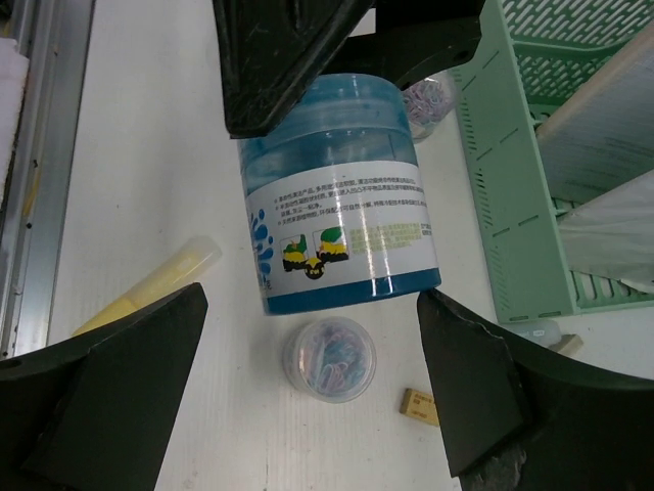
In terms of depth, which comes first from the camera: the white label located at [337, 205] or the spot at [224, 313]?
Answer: The white label located at [337, 205] is nearer.
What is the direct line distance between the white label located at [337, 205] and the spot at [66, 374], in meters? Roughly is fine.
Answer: Close to 0.08 m.
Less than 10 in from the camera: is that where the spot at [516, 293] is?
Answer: no
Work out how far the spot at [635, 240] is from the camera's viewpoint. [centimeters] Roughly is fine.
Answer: That's 34 cm.
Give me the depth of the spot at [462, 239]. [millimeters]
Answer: 392 mm from the camera.
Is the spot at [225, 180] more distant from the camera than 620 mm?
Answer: no
